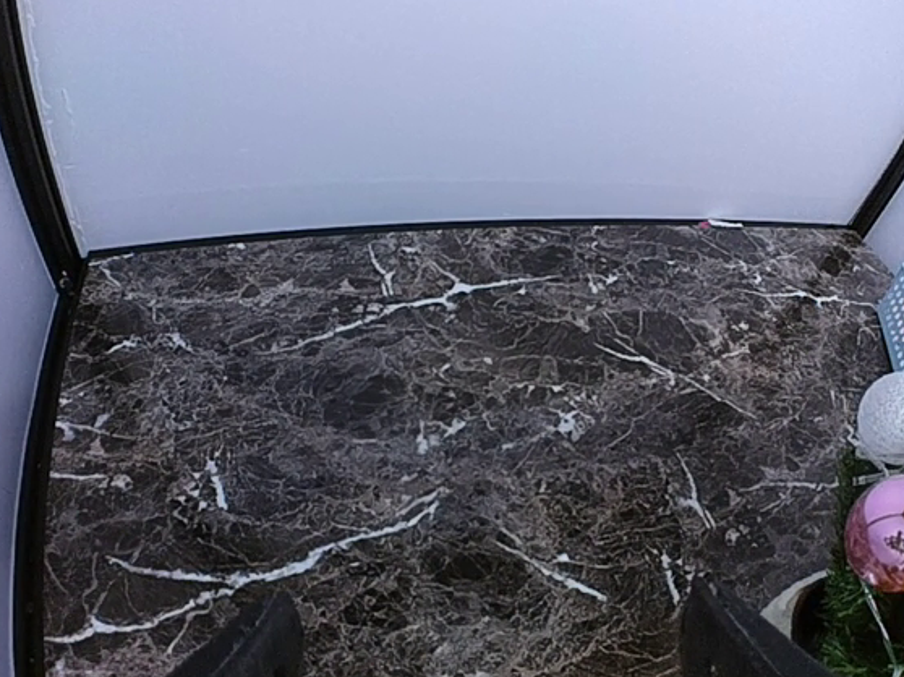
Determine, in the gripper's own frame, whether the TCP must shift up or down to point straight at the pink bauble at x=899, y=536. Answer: down
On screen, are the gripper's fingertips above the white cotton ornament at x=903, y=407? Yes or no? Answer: no
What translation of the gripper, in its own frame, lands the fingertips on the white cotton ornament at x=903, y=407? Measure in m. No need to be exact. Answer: 0.21 metres to the right; 0.04 metres down; 0.13 metres forward
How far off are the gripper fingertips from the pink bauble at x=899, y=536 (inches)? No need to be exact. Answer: approximately 6 inches
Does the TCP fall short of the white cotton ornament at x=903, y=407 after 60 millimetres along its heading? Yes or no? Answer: yes
